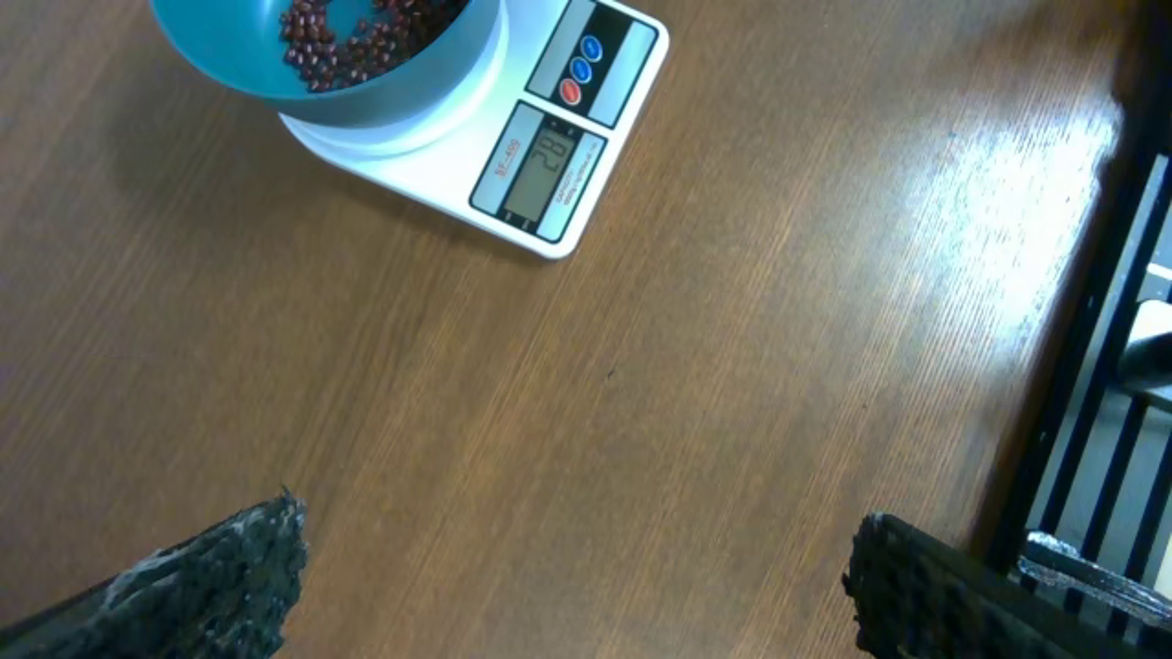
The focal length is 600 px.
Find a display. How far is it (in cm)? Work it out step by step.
Pixel: (539, 176)
Edge pixels: (520, 214), (560, 134)
Size in the image = sqrt((560 - 520)**2 + (214 - 134)**2) = 89 px
Physical size ~ 5.1 cm
Depth = focal length * physical size / size in the image = 600 * 5.1 / 89 = 34.4 cm
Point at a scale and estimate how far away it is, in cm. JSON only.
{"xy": [502, 156], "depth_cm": 33.0}
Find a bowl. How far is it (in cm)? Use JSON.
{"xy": [222, 33], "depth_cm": 29.7}
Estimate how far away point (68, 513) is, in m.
0.337
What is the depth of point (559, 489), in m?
0.319
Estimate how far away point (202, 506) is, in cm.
33.2
